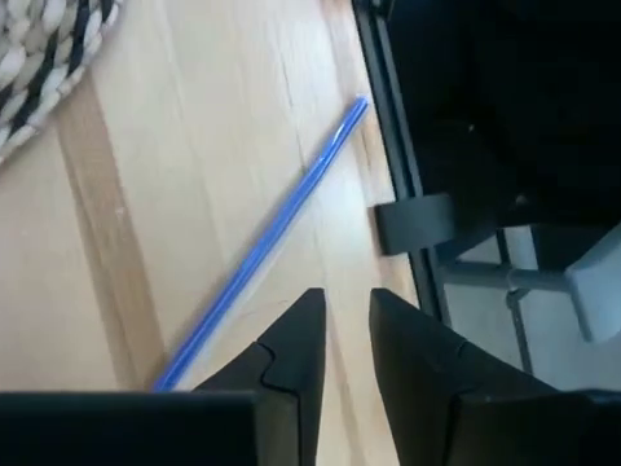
TCP lateral offset to the clamp at 414,223 - Right 0.041 meters.
fingertips → the blue straw at 271,246 - 0.068 meters.
the clamp at 414,223 forward separation from fingertips along the gripper's pointing direction - 0.105 meters.
